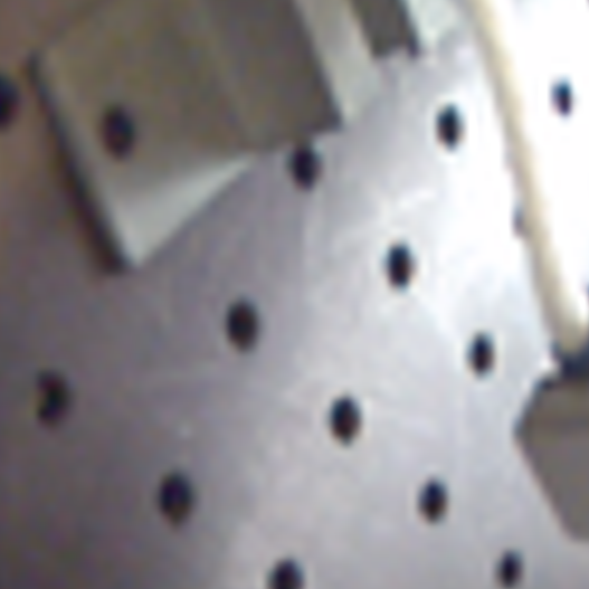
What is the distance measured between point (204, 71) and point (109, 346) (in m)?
0.036

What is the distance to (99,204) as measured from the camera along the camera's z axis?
0.149 metres

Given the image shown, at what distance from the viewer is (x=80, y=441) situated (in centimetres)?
14.9

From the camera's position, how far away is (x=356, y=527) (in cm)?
17.7

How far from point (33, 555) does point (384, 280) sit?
74 mm

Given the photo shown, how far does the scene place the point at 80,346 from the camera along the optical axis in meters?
0.150

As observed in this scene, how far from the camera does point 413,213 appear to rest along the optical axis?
0.611 feet

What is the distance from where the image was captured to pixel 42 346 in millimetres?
146

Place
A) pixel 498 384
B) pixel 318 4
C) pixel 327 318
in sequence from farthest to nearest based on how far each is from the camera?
1. pixel 498 384
2. pixel 327 318
3. pixel 318 4

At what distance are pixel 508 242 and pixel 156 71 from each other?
0.267ft

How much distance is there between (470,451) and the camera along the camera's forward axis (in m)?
0.193

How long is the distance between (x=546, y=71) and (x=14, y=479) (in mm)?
128

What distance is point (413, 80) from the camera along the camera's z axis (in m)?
0.187

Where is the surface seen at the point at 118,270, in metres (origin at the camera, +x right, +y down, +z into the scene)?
(-0.027, -0.003, 0.153)

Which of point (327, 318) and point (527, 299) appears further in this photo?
point (527, 299)

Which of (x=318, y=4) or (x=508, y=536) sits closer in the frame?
(x=318, y=4)

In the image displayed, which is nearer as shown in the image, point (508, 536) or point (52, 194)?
point (52, 194)

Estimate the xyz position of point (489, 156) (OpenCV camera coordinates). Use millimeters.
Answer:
(39, -21, 198)

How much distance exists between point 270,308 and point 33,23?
0.053 meters

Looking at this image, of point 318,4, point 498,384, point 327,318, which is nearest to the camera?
point 318,4

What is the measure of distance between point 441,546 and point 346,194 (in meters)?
0.054

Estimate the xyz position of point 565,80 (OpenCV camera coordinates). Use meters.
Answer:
(0.059, -0.036, 0.212)

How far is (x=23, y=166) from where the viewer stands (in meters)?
0.145
